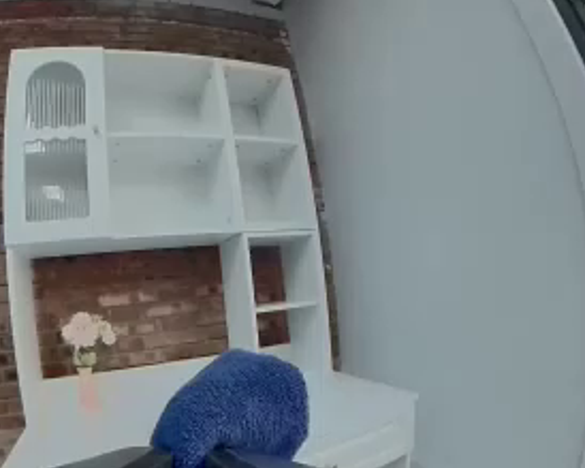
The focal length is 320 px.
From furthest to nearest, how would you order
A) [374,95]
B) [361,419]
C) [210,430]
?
[374,95] → [361,419] → [210,430]

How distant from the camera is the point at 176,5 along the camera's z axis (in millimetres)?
1444

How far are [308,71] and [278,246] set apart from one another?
0.893 m

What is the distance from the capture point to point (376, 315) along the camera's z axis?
4.307ft

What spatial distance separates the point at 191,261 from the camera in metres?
1.225

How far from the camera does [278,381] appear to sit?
0.366 feet

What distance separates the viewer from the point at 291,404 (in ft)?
0.358

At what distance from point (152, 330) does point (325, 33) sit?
1520 mm

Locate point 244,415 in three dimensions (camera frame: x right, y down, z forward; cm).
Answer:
(-1.4, 6.1, 9.8)

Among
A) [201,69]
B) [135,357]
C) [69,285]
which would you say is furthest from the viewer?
[201,69]

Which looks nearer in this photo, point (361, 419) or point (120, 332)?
point (361, 419)

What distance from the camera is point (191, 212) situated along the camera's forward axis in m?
1.189

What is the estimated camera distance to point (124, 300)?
3.460 ft

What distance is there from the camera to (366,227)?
4.473 feet

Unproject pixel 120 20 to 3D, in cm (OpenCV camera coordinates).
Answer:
(-72.1, -104.2, 127.2)

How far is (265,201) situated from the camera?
135.5 centimetres

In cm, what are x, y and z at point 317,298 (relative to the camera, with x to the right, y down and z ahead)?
(9.1, 22.2, 115.2)

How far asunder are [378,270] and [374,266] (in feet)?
0.088

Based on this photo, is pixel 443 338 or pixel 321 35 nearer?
pixel 443 338

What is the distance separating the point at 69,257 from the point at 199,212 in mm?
522

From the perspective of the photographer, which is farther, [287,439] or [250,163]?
[250,163]

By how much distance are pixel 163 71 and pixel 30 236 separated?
29.49 inches

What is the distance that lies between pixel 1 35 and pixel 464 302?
2.076 metres
